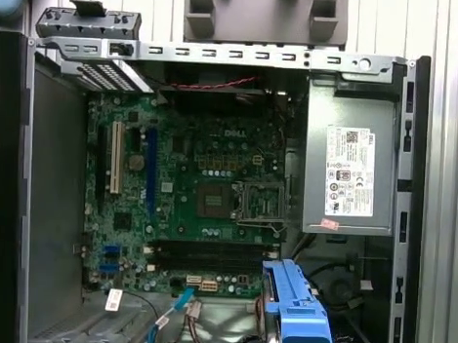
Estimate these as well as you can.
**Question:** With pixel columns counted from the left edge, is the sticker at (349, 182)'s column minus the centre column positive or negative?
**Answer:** positive

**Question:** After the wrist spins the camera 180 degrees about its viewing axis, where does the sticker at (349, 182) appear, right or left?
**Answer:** left

